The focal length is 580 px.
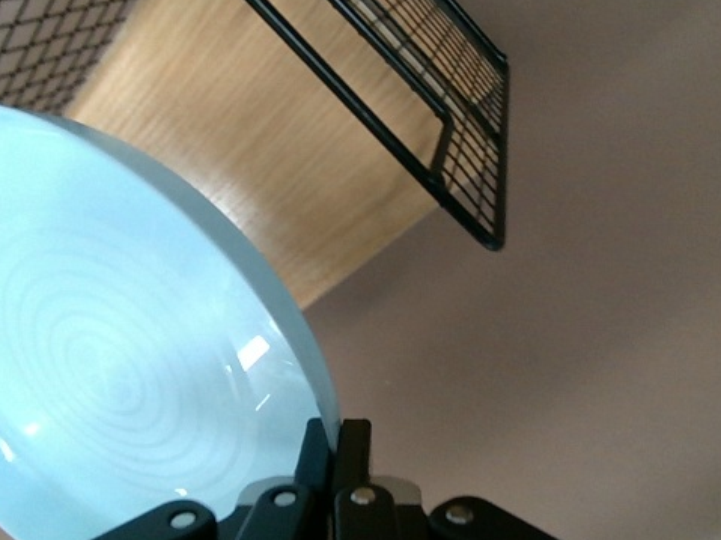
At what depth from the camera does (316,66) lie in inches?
5.86

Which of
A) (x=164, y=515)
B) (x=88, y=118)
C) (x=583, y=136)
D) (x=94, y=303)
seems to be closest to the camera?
(x=164, y=515)

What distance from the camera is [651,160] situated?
15.06 inches

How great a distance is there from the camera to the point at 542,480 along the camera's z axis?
0.566 metres

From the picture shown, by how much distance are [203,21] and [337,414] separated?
0.577ft

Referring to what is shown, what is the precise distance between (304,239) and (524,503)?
434 millimetres

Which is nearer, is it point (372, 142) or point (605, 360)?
point (372, 142)

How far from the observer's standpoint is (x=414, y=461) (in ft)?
1.948

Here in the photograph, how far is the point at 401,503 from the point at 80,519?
156 millimetres

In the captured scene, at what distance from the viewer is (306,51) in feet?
0.485

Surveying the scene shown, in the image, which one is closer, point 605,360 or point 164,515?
point 164,515

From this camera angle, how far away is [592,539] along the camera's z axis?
59.5 centimetres

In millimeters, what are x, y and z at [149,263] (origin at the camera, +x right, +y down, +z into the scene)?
(-58, -2, 162)

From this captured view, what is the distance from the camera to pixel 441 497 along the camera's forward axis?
61.3 cm

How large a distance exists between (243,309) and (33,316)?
8.6cm

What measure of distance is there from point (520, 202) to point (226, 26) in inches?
10.10

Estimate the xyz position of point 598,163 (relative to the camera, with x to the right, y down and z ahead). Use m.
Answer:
(0.164, -0.074, 0.392)

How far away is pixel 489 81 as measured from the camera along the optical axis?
308 mm

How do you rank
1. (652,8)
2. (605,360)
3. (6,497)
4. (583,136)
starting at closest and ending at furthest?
(6,497) < (652,8) < (583,136) < (605,360)

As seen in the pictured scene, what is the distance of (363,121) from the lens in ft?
0.504

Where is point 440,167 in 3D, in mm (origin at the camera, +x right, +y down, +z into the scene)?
(23, -30, 167)

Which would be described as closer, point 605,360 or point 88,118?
point 88,118
